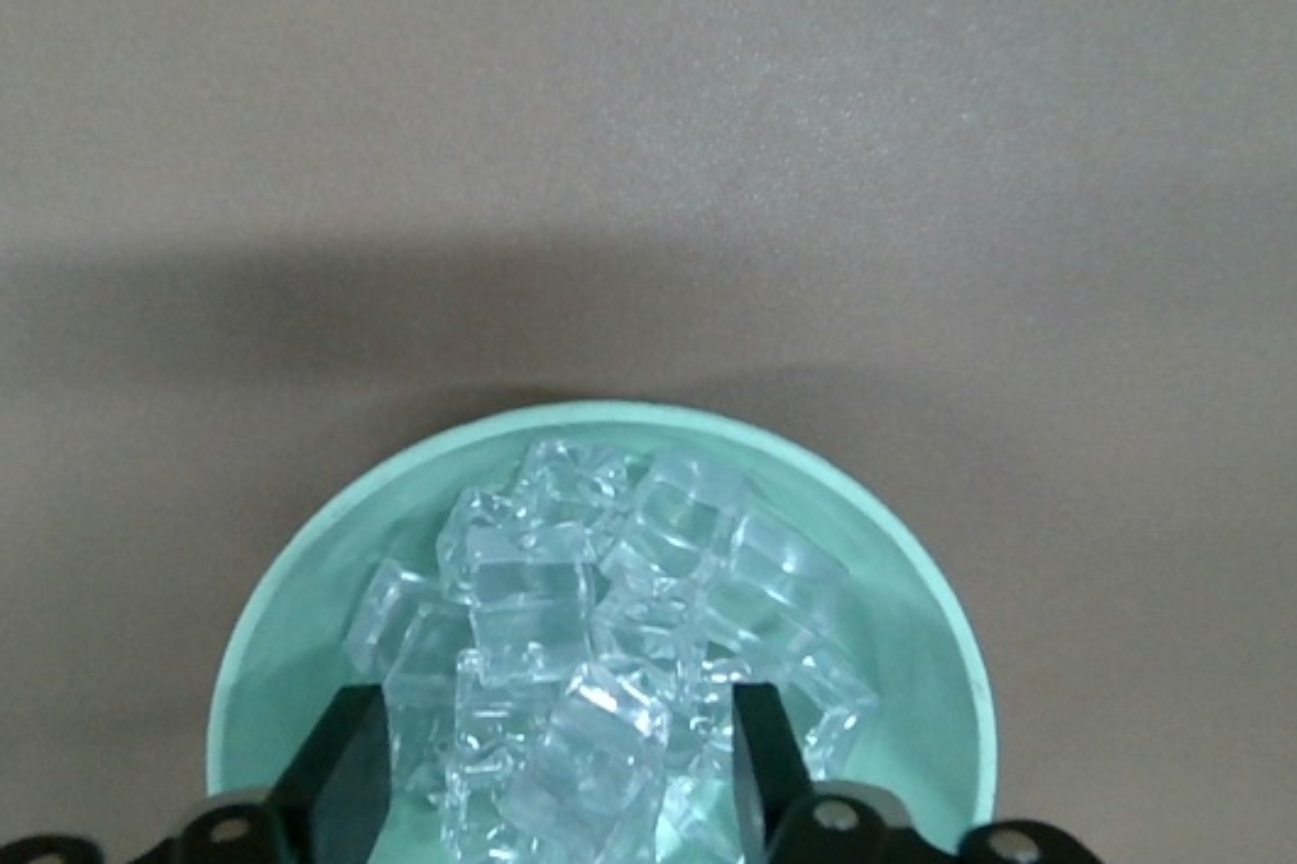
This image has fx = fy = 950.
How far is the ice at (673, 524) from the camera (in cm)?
18.4
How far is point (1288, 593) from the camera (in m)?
0.215
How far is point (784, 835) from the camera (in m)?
0.110
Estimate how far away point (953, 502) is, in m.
0.210
